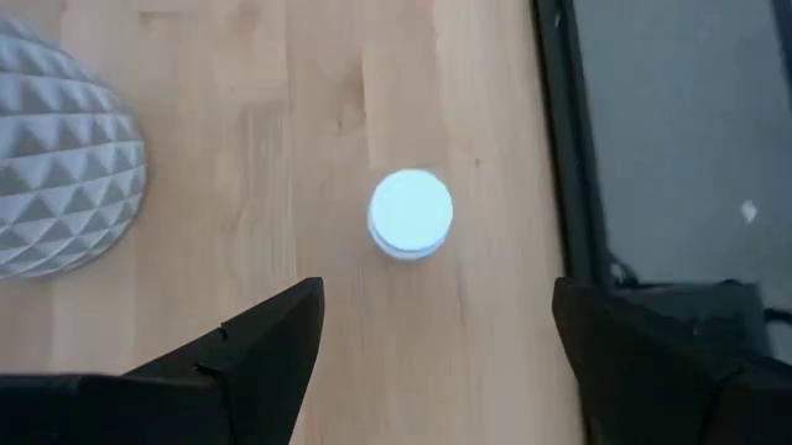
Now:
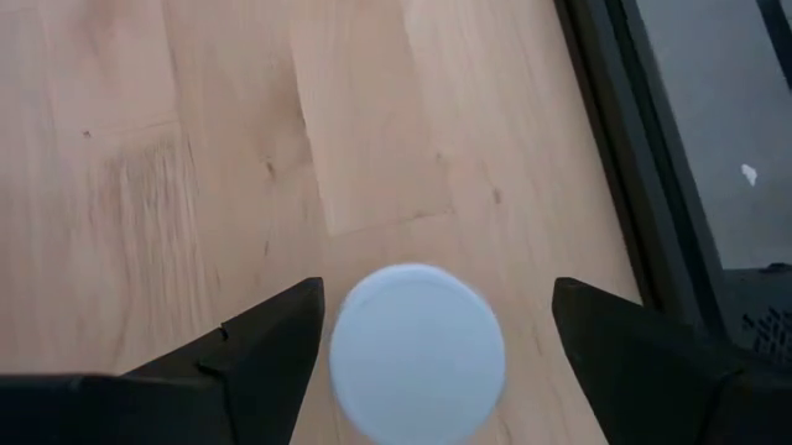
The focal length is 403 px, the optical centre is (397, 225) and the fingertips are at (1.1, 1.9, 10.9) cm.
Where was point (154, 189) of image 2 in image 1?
[267, 128]
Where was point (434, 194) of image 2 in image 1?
[438, 153]
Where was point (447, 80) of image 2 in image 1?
[457, 81]
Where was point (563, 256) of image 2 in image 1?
[514, 214]
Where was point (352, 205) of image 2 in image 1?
[386, 153]
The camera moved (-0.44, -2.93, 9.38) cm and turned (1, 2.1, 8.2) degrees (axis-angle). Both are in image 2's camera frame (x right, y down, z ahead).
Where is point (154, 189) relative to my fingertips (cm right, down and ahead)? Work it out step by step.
Same point in image 1: (267, 128)
Lens distortion: small
With the camera's turn undone = (267, 128) rotated by (-1, -2.1, -8.2) degrees = (239, 155)
Parallax in x = 239 − 154 = 85 px
Pixels from centre = 239 − 397 = -158 px
Depth = (focal length × move right − pixels from centre × move ahead) ÷ parallax = (403 × (-0.44) − (-158) × 9.38) ÷ 85 = (-177.32 − (-1482.04)) ÷ 85 = 1304.72 ÷ 85 = 15.3 cm
Right of the camera ≈ -9.4 cm
Down from the camera ≈ -1.4 cm
Offset = (right, down, depth) − fingertips = (-9.4, -1.4, 15.3) − (1.1, 1.9, 10.9) = (-10.5, -3.3, 4.4) cm
Would the fingertips close on that exact spot? no
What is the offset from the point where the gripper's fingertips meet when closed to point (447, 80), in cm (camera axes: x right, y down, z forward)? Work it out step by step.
Same point in image 1: (457, 81)
Lens distortion: small
With the camera's turn undone = (457, 81) rotated by (-1, -2.1, -8.2) degrees = (421, 83)
Parallax in x = 421 − 447 = -26 px
Pixels from centre = 421 − 397 = 24 px
Depth = (focal length × move right − pixels from centre × move ahead) ÷ parallax = (403 × (-0.44) − 24 × 9.38) ÷ (-26) = (-177.32 − 225.12) ÷ (-26) = -402.44 ÷ (-26) = 15.5 cm
Right of the camera = (x − centre x) × depth ÷ focal length = (447 − 397) × 15.5 ÷ 403 = 1.9 cm
Down from the camera = (y − centre y) × depth ÷ focal length = (80 − 225) × 15.5 ÷ 403 = -5.6 cm
Offset = (right, down, depth) − fingertips = (1.9, -5.6, 15.5) − (1.1, 1.9, 10.9) = (0.8, -7.5, 4.6) cm
Would the fingertips close on that exact spot? no
